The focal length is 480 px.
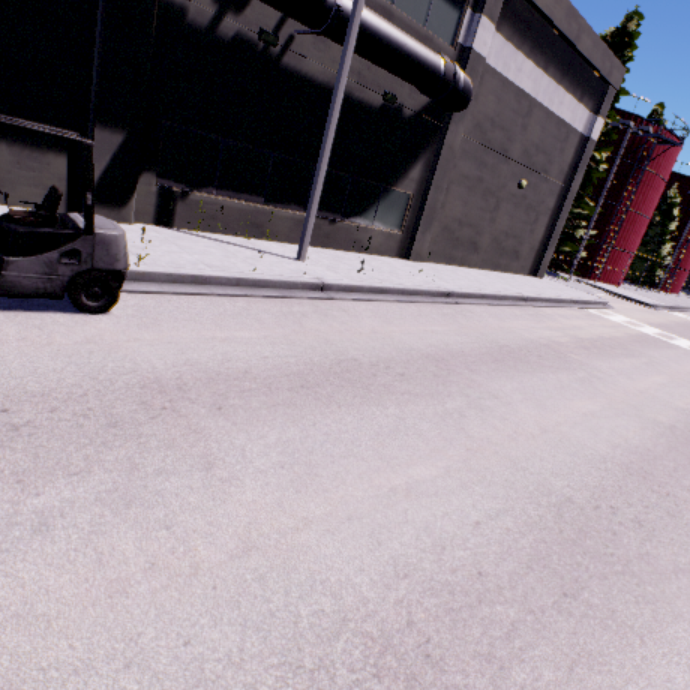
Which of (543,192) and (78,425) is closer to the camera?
(78,425)

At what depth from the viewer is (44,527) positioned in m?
3.37

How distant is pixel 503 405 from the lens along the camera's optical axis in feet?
24.5

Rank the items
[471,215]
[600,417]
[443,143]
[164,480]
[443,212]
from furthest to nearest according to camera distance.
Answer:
1. [471,215]
2. [443,212]
3. [443,143]
4. [600,417]
5. [164,480]

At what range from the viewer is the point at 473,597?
360 centimetres

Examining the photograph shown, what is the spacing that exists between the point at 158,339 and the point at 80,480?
302 centimetres

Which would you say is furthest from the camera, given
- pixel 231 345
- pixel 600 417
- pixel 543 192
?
pixel 543 192

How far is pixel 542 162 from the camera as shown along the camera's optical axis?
72.2ft

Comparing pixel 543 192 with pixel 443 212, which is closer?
pixel 443 212

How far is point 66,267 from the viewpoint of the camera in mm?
6433

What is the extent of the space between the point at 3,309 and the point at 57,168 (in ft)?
18.2

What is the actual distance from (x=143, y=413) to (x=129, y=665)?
8.58ft

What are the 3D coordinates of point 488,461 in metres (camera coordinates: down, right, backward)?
(1.40, 1.74, -5.65)

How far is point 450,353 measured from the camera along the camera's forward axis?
9401 millimetres

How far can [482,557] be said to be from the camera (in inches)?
159

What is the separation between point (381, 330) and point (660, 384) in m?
7.47

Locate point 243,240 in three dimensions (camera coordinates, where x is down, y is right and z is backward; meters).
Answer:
(-2.85, -2.72, -13.42)

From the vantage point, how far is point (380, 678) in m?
2.85

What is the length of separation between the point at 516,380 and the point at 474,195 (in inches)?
516

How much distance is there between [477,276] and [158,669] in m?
18.7

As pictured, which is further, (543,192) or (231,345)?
(543,192)

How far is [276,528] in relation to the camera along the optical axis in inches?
151

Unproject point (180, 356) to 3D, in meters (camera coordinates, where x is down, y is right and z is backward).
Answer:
(0.15, -2.07, -6.31)
